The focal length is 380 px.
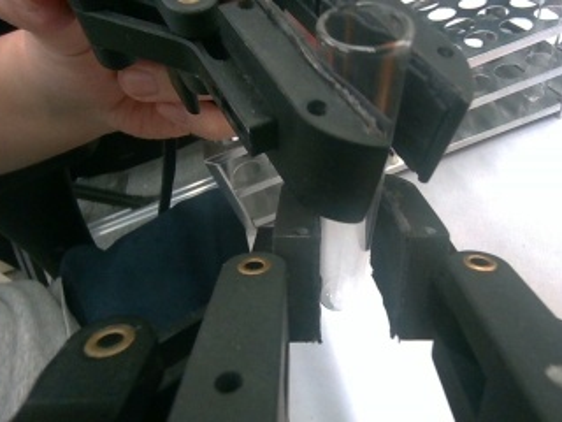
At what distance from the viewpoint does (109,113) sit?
19.7 cm

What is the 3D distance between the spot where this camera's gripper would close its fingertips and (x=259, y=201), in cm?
15.6

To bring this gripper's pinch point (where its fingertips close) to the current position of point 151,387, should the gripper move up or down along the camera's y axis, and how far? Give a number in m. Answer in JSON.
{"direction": "down", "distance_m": 0.018}

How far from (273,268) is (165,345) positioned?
2.3 centimetres

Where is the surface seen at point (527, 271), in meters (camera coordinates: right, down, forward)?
(0.132, 0.032, 0.191)

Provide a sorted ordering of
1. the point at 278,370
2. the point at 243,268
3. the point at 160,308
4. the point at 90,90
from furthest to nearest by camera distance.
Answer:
the point at 160,308, the point at 90,90, the point at 243,268, the point at 278,370

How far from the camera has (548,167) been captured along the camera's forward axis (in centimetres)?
23.0

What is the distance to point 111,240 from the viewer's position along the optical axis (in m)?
1.349

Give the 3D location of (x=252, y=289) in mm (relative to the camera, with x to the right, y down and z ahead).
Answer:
(-5, 14, 68)

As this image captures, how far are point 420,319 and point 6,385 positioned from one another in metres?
0.254

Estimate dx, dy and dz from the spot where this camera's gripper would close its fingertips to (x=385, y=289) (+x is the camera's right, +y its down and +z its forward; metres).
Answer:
(0.005, 0.010, -0.022)

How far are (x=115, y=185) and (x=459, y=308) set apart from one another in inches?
62.47

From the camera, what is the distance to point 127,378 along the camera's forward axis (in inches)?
2.14

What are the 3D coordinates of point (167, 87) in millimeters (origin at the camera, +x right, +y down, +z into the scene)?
(-41, -45, 142)

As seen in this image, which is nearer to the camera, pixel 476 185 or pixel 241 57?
pixel 241 57

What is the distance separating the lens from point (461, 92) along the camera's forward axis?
76mm

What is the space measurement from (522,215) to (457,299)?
0.186m

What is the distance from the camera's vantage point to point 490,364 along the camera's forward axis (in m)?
0.053

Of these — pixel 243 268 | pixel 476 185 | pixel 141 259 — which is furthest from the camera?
pixel 141 259

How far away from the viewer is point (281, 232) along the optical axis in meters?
0.080

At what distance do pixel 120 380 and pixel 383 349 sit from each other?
16.2 centimetres

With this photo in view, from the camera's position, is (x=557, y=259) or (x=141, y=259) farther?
(x=141, y=259)

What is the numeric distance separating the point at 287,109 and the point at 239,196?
0.181m

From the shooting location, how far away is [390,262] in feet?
0.278

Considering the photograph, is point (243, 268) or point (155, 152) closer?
point (243, 268)

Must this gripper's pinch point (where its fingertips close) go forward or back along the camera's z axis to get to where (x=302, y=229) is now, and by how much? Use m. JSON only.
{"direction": "back", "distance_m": 0.030}

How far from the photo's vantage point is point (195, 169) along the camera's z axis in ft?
4.516
